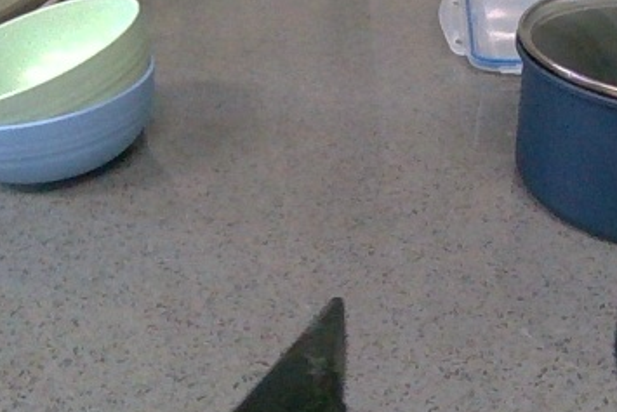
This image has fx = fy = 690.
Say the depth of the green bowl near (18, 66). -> about 450 mm
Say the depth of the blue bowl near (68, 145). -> about 373 mm
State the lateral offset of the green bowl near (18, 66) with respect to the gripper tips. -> 267 mm to the left
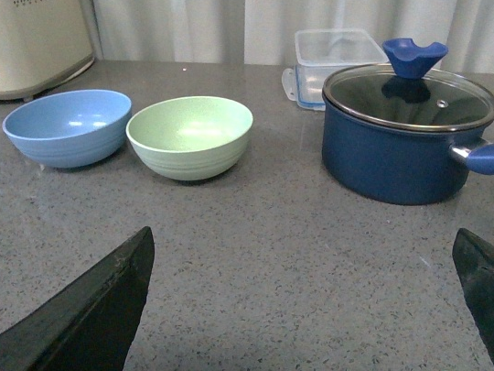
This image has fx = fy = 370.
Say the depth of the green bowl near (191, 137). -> about 439 mm
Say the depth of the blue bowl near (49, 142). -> about 354 mm
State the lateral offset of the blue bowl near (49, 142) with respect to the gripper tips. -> 221 mm to the left
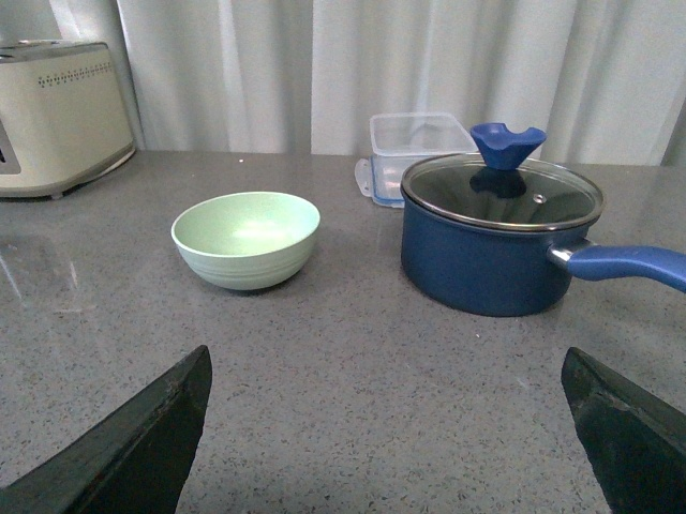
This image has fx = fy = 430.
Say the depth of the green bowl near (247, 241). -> about 440 mm
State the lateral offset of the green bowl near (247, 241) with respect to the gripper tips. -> 108 mm to the left
